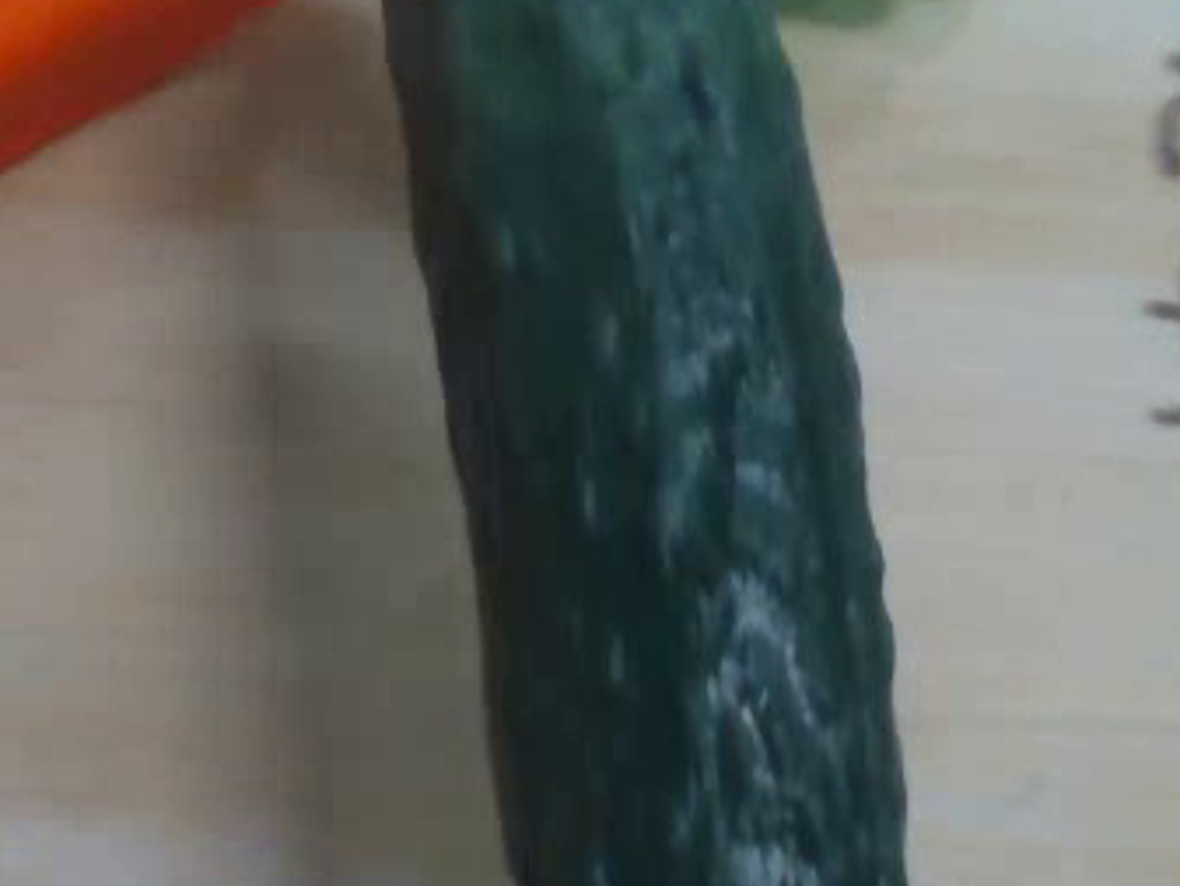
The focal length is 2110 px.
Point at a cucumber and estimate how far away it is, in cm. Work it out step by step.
Location: (625, 250)
Edges: (480, 622), (881, 563)
Apparent span = sqrt((881 - 480)^2 + (622 - 563)^2) = 405 px
Physical span ≈ 3.3 cm
Depth = focal length * physical span / apparent span = 2110 * 3.3 / 405 = 17.2 cm
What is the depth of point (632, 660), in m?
0.16
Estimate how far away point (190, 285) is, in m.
0.26
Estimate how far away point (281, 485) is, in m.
0.26
